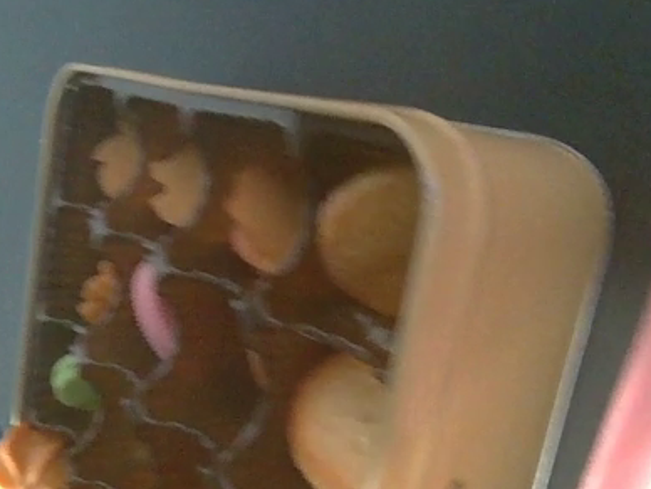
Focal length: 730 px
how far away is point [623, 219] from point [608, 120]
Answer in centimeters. My estimate is 2.1 centimeters.
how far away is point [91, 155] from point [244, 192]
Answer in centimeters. My estimate is 8.5 centimeters.
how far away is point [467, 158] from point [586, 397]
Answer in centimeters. My estimate is 6.5 centimeters.
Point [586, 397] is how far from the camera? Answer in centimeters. Depth: 16.0 centimeters.
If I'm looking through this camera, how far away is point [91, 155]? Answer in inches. Close to 9.7 inches.
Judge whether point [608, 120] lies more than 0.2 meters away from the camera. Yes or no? No.
